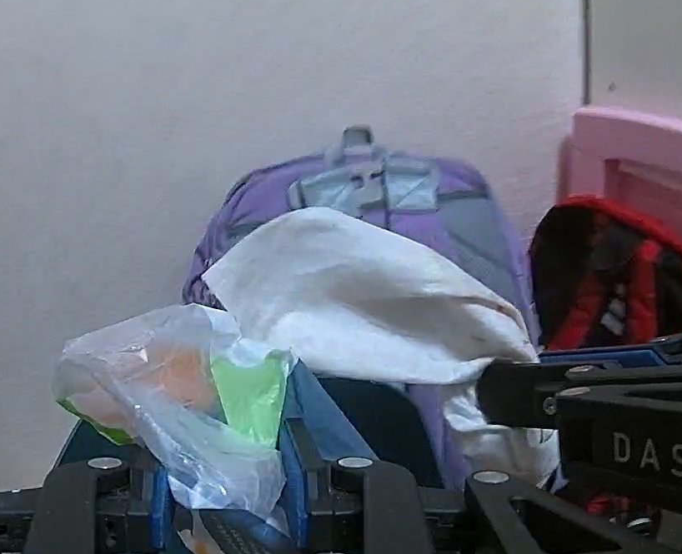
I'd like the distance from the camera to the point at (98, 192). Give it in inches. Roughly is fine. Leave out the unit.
23

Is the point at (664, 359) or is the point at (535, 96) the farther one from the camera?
point at (535, 96)

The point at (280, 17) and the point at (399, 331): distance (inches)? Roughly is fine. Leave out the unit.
19

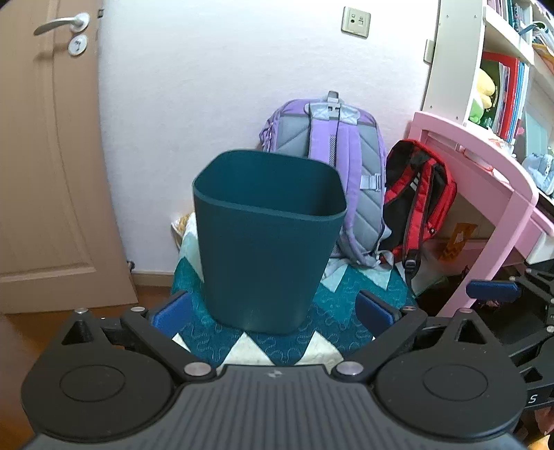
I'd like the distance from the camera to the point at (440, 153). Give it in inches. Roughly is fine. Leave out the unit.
24

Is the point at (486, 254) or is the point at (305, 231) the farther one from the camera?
point at (486, 254)

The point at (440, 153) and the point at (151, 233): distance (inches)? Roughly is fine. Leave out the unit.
38

